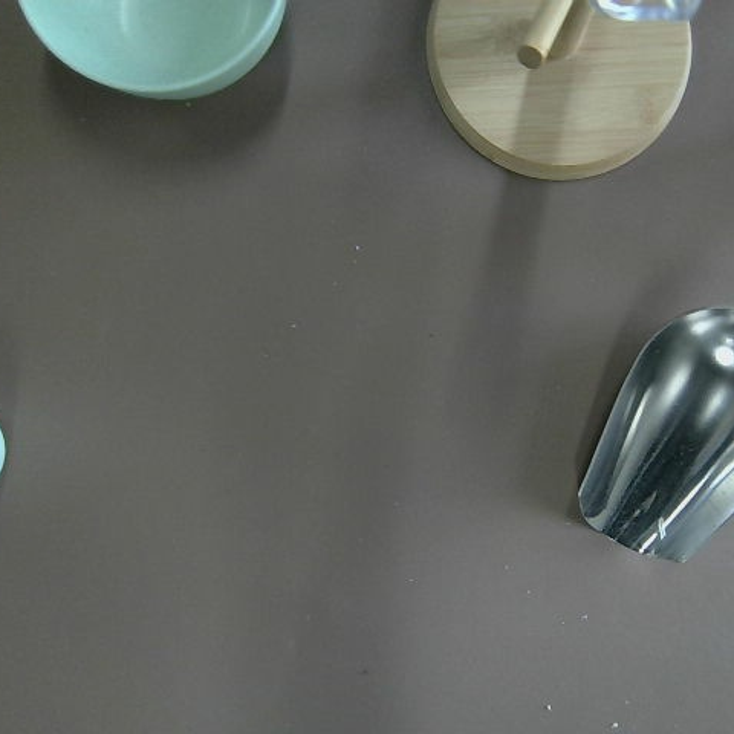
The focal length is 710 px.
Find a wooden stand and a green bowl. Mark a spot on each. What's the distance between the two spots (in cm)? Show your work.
Wooden stand: at (566, 92), depth ≈ 39.4 cm
Green bowl: at (153, 38), depth ≈ 39.1 cm
Gap across the image ≈ 23.1 cm
Depth gap = 39.4 − 39.1 = 0.3 cm
Distance = √(gap across the image² + depth gap²) = √(23.1² + 0.3²) = 23.1 cm
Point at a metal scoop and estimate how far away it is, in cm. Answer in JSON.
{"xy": [704, 428], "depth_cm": 38.3}
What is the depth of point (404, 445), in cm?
40.1
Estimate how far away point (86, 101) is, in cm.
39.7
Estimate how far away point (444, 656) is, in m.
0.400
